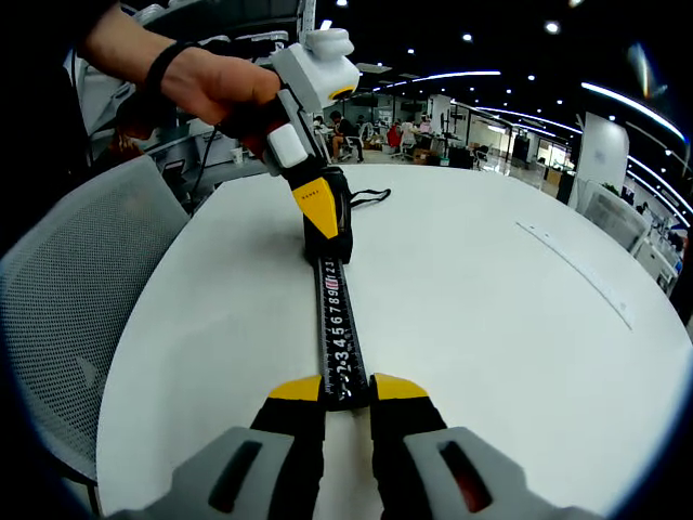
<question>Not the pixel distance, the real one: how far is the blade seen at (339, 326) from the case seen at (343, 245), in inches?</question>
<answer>3.5</answer>
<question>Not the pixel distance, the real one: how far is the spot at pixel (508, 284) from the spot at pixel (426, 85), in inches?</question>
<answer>256.6</answer>
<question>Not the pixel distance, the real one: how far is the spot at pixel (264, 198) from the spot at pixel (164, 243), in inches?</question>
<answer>8.0</answer>
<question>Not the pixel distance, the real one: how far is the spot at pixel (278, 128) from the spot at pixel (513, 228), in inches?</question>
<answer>15.4</answer>
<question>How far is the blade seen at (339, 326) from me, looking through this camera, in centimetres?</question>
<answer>15.0</answer>
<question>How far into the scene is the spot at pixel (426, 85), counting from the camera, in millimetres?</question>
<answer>4275</answer>
